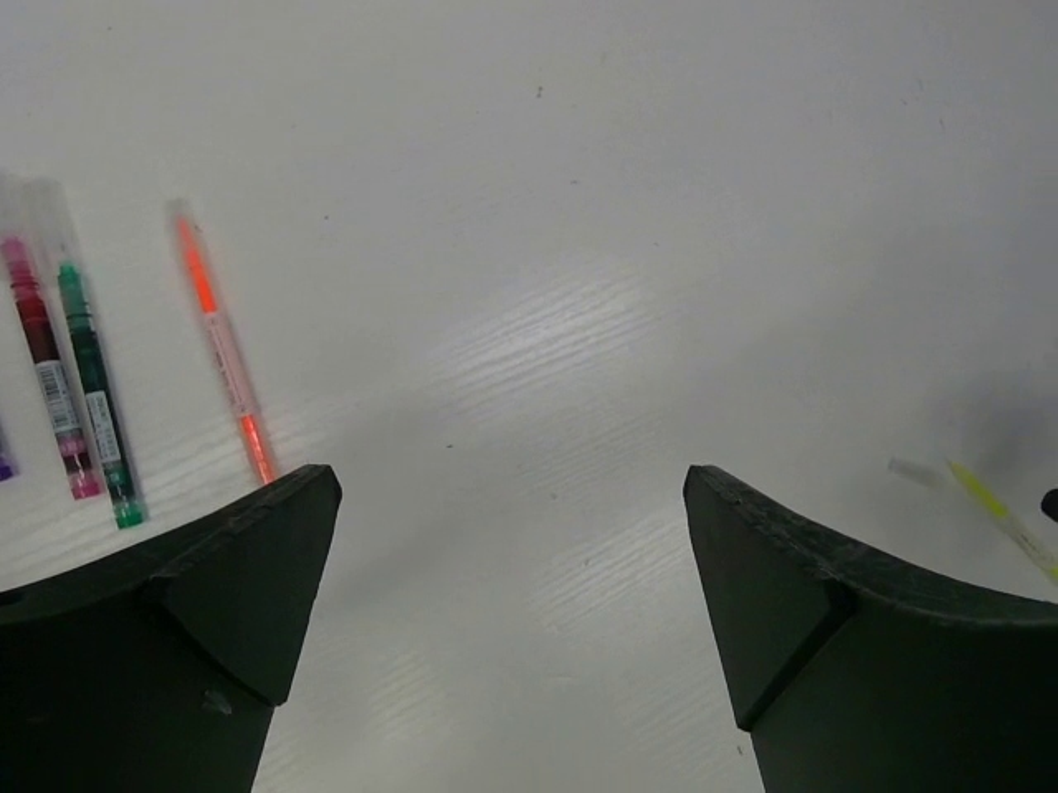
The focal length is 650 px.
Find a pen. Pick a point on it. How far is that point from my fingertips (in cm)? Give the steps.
Where the fingertips would meet: at (508, 476), depth ≈ 14.9 cm
Pen: at (50, 213), depth ≈ 27.3 cm
Ahead = object depth - fingertip depth = 27.3 - 14.9 = 12.4 cm
Right of the fingertips ≈ -20.1 cm
Down from the fingertips ≈ -9.8 cm
Distance = sqrt(ahead^2 + right^2 + down^2) = sqrt(12.4^2 + (-20.1)^2 + (-9.8)^2) = 25.6 cm
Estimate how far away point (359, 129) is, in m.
0.312
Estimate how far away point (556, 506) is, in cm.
32.3
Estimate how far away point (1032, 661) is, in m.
0.049
